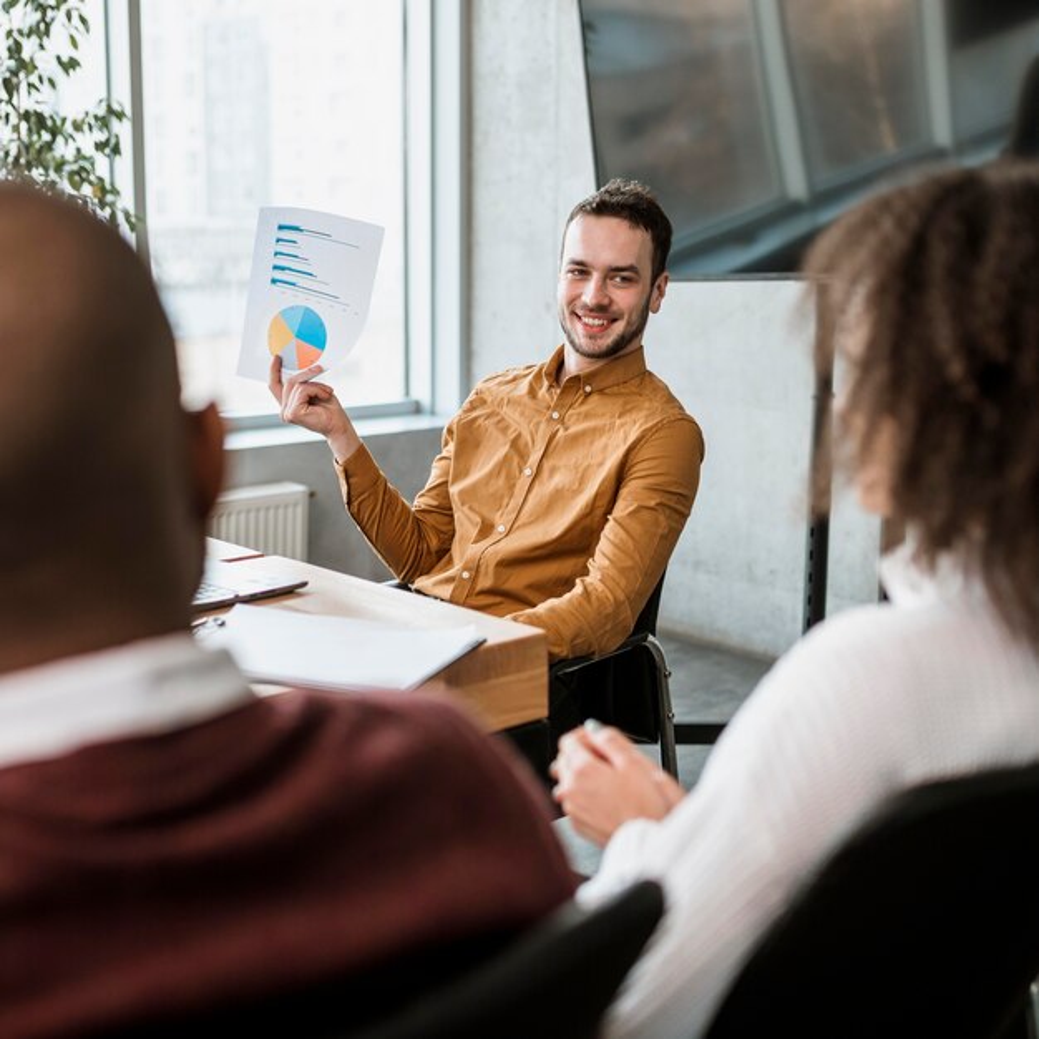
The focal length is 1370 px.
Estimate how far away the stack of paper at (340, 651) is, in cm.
167.0
